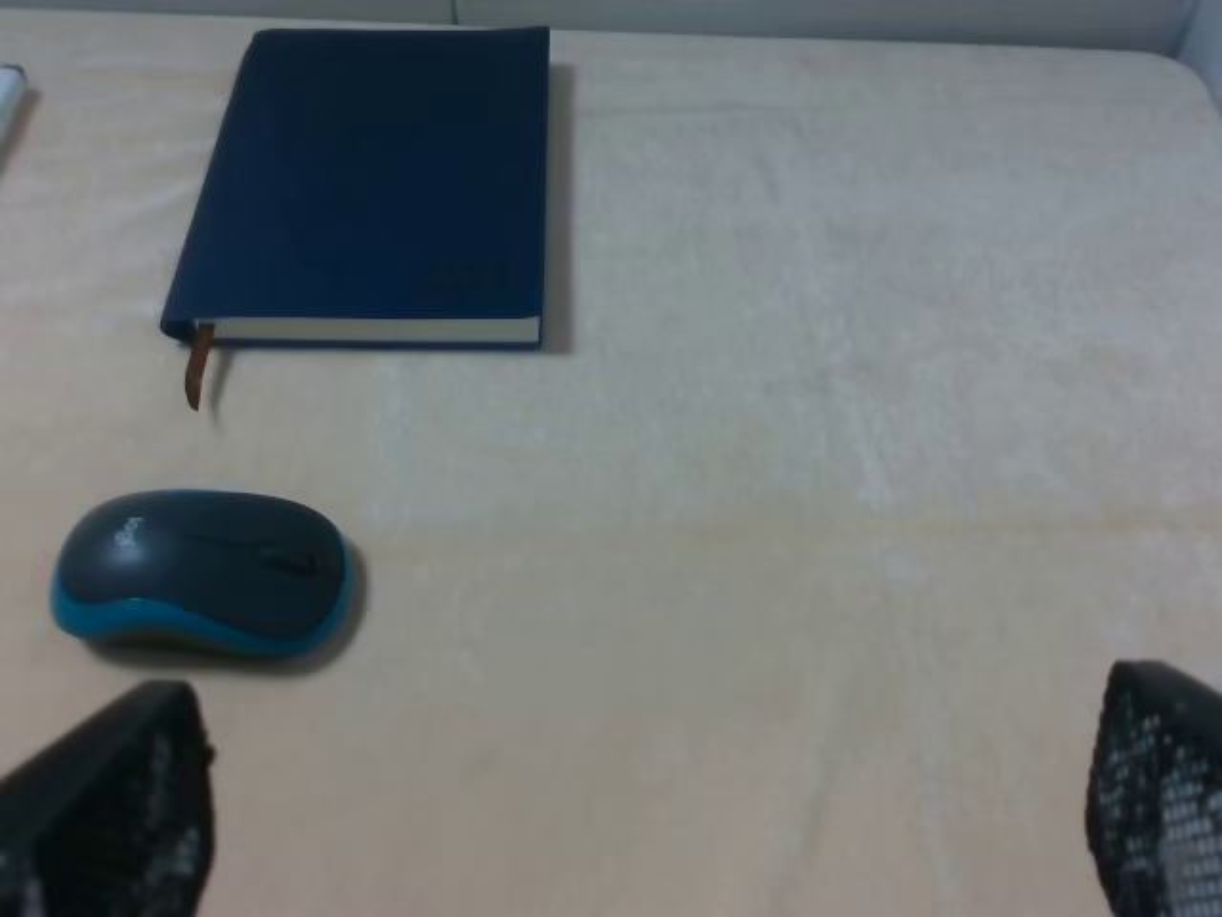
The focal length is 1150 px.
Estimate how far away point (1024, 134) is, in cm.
59.9
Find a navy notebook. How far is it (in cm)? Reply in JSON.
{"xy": [371, 209], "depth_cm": 51.8}
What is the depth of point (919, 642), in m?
0.411
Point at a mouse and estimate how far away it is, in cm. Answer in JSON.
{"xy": [218, 572], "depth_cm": 37.8}
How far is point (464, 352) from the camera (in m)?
0.492
